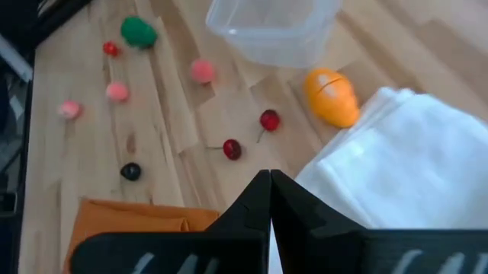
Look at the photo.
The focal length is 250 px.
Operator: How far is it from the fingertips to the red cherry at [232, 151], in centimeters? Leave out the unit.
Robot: 17.1
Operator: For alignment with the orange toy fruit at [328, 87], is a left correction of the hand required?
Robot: No
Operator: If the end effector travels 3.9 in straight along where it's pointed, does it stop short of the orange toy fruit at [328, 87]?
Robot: Yes
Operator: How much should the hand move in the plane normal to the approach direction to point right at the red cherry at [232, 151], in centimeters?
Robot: left by 2.9, down by 5.7
